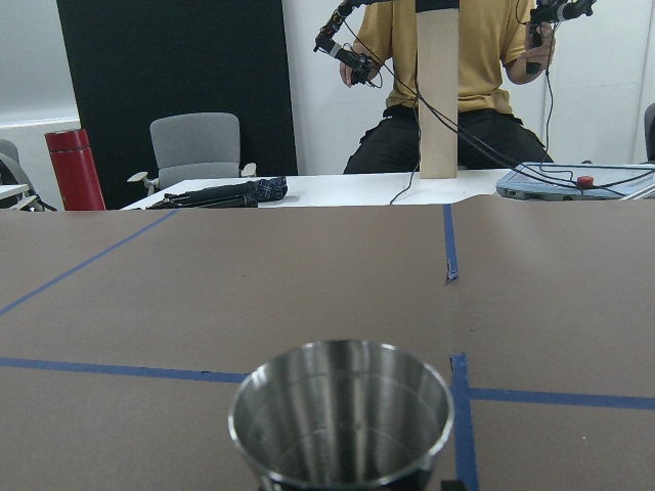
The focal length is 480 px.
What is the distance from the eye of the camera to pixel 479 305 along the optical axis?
37.8cm

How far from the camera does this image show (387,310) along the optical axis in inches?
15.03

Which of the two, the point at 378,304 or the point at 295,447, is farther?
the point at 378,304

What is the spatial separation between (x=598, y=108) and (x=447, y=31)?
1528 millimetres

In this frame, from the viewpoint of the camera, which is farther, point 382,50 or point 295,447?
point 382,50

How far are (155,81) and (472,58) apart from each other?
161.3cm

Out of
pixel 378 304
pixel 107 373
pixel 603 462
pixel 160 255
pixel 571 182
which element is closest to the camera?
pixel 603 462

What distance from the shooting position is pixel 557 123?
7.584ft

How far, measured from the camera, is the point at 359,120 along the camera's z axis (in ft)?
8.049

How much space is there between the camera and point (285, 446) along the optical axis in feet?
0.441

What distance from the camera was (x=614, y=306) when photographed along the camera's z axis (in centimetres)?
35.9

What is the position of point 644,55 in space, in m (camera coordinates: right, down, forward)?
(1.431, -0.872, 2.139)

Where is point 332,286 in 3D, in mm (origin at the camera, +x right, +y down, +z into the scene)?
(4, 35, 431)

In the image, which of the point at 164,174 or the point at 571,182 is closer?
the point at 571,182

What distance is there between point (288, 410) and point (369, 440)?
28 mm

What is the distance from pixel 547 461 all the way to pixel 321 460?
14.2cm

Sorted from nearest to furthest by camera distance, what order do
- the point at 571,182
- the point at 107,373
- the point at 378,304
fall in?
the point at 107,373
the point at 378,304
the point at 571,182

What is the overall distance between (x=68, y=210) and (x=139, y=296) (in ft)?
1.575

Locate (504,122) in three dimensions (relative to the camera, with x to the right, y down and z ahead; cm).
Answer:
(53.9, -38.7, 146.0)

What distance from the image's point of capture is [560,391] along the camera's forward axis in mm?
275

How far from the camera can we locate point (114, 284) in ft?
1.569

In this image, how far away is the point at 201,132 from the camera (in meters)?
2.358

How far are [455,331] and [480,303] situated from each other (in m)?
0.049
